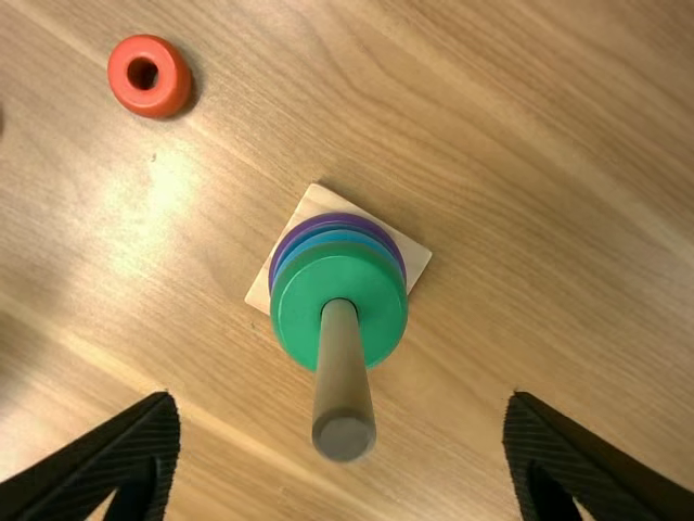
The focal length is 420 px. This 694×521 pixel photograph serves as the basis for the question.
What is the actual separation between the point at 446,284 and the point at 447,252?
0.070ft

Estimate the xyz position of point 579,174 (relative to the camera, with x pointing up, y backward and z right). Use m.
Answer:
(0.056, -0.263, 0.151)

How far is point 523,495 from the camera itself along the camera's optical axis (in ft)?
0.279

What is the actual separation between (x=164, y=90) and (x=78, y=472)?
0.217 m

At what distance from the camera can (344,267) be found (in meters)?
0.170

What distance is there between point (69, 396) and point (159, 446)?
0.247 m

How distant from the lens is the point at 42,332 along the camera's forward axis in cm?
27.2

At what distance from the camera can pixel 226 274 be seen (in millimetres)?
269

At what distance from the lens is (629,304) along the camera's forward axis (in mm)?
280

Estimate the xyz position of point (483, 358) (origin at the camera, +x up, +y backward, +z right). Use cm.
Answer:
(-6.5, -28.4, 9.7)

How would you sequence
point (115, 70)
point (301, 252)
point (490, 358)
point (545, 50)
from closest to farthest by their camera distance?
point (301, 252), point (115, 70), point (545, 50), point (490, 358)

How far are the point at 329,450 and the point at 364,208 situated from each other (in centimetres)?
19.2

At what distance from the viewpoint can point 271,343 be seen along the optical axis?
0.278m

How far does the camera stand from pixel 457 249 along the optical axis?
0.885ft

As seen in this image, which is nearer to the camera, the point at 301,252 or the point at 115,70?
the point at 301,252

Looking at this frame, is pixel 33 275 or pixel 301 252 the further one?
pixel 33 275

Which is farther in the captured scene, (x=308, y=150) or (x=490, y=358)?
(x=490, y=358)

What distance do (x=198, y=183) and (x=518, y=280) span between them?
0.213 meters

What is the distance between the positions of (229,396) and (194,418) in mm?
29

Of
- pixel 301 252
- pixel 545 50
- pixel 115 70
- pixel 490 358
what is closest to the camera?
pixel 301 252

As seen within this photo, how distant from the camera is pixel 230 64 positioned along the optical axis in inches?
9.66

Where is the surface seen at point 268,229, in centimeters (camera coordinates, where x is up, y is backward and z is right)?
(2.1, -26.4, -4.5)

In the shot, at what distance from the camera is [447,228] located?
0.877 feet
